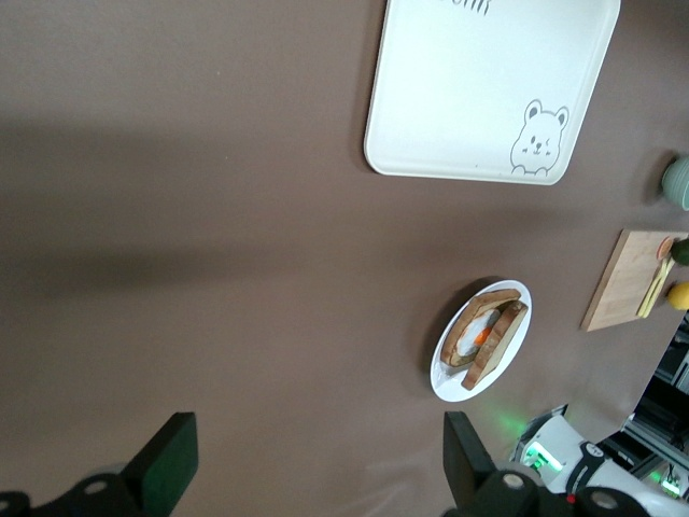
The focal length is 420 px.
What's the distance from my viewpoint to the spot at pixel (213,417)? (in millimeters)
Around 469 mm
The spot at pixel (269,311) or the spot at pixel (6,293), which one's closer?
The spot at pixel (6,293)
Determine whether the spot at pixel (163,254) is located at a distance greater than 640 mm from the camera. Write 1 for yes and 0 for no.
0
the spot at pixel (325,122) vs the spot at pixel (500,78), which is further away
The spot at pixel (500,78)
Can you estimate how far the spot at pixel (500,78) is from the spot at pixel (325,122)? (in millimeters)
Around 240 mm
Between the spot at pixel (6,293) and the spot at pixel (163,254), what's the distance? (in millimeters)
Around 114 mm
How far is the spot at pixel (447,470) from me, looking through this camera? (in millimeters)
Around 145 mm
Could you tell me how far apart the spot at pixel (447,470) and the spot at pixel (213,417) really are? (in millimeters)
Around 387 mm
